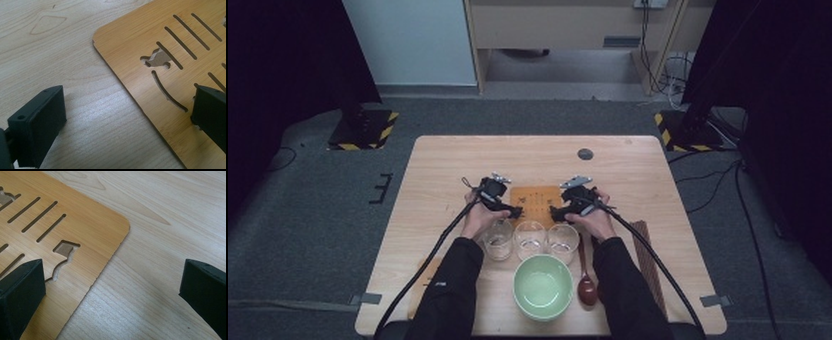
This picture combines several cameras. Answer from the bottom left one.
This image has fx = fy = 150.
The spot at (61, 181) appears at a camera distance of 5.8 inches.
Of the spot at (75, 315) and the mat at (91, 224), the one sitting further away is the mat at (91, 224).
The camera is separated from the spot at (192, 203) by 6.7 inches.
